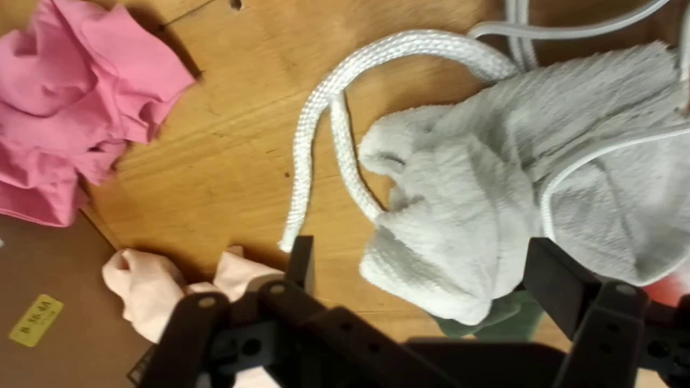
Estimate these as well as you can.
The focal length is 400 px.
How much distance separates the camera from the grey-white cloth at (458,215) in centimeters?
The grey-white cloth at (458,215) sits about 21.2 cm away.
Which sits in front relative to the camera, point (427,84) or point (128,178)?
Should be point (427,84).
Given point (61,193) and point (457,262), return the one farther from the camera.
Farther: point (61,193)
